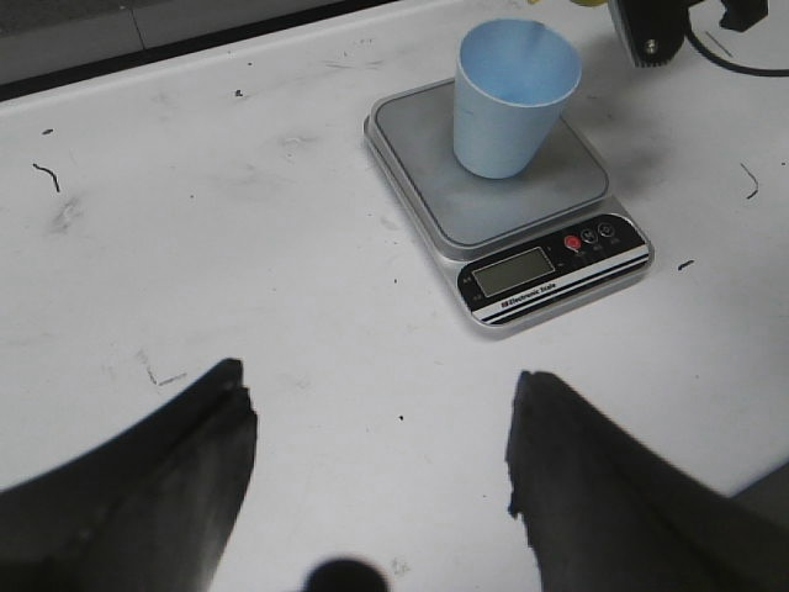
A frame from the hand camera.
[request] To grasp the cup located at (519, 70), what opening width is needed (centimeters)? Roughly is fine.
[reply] Maybe 7 centimeters.
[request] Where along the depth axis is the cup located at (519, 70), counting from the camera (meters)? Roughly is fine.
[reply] The cup located at (519, 70) sits about 0.40 meters away.
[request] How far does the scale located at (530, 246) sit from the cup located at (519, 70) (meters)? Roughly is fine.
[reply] I'd say 0.12 meters.
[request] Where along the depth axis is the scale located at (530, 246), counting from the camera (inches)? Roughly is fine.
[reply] It's roughly 16 inches from the lens.
